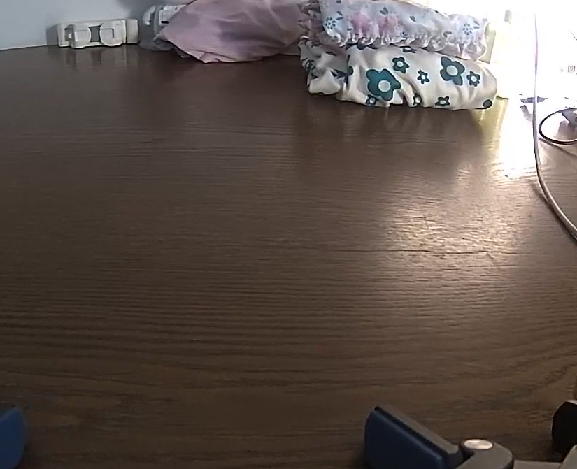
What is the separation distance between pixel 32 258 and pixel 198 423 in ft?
0.399

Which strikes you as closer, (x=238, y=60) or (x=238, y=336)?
(x=238, y=336)

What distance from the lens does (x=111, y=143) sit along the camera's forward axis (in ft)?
1.117

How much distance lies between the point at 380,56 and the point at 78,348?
38.7 cm

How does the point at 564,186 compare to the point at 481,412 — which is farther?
the point at 564,186

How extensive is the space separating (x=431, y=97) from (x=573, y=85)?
0.902 ft

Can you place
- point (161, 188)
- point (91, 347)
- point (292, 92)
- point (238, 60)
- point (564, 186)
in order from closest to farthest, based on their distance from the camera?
point (91, 347) < point (161, 188) < point (564, 186) < point (292, 92) < point (238, 60)

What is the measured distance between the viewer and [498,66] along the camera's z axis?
573mm

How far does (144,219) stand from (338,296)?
0.107 meters

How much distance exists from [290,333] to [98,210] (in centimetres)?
13.0

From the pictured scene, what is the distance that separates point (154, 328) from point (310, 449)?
0.077 m

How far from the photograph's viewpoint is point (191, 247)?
244 mm

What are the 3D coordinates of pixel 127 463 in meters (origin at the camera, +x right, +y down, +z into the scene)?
(-0.047, 0.069, 0.141)

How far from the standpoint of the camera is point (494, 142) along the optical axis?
0.433 m

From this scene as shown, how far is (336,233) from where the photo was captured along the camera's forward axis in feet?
0.889

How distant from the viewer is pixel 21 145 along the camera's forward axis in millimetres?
330

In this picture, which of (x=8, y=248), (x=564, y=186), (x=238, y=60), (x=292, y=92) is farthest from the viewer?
(x=238, y=60)

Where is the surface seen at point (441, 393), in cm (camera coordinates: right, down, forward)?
(6.0, 5.8, 18.6)

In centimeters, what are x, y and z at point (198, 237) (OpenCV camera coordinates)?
(-4.4, 0.1, 25.3)

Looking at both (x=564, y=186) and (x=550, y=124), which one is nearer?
(x=564, y=186)

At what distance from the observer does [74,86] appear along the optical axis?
454 mm

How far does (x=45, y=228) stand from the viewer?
24.5 cm

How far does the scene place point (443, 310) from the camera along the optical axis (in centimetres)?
22.8
